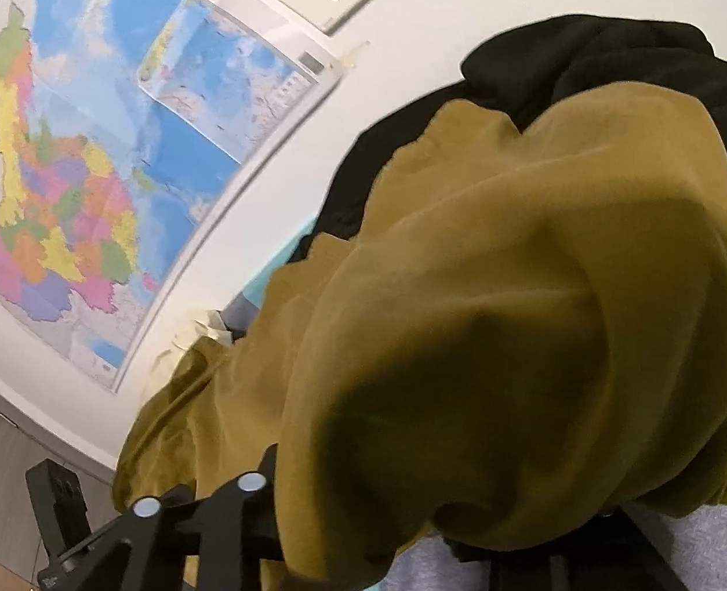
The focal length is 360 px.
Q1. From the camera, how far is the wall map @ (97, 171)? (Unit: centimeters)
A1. 38.7 centimeters or so.

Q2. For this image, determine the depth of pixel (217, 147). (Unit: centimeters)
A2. Maybe 37.7 centimeters.

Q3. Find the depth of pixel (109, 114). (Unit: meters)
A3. Somewhere near 0.335 meters.

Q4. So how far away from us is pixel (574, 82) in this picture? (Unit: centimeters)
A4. I'd say 15.7 centimeters.

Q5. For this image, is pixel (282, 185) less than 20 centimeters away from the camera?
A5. No.

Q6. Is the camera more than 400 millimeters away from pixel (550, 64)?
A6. No.

